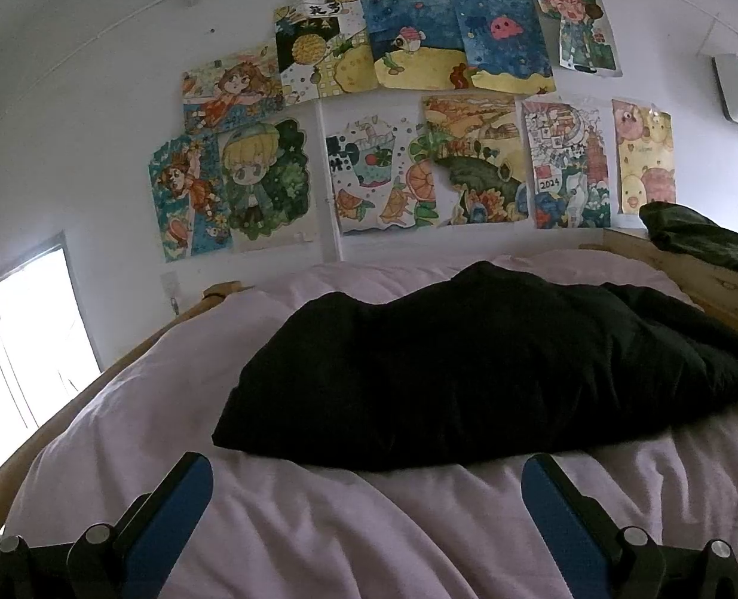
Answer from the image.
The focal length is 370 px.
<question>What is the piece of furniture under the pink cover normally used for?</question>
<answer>Sleeping or resting.</answer>
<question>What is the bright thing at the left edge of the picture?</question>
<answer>It looks like a window with daylight coming through it.</answer>
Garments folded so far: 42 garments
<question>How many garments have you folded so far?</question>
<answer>42 garments.</answer>
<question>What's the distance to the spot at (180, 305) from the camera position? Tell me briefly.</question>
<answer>The distance from the camera to the spot at (180, 305) is 102.6 cm.</answer>
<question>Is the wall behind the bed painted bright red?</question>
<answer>No, the wall is white.</answer>
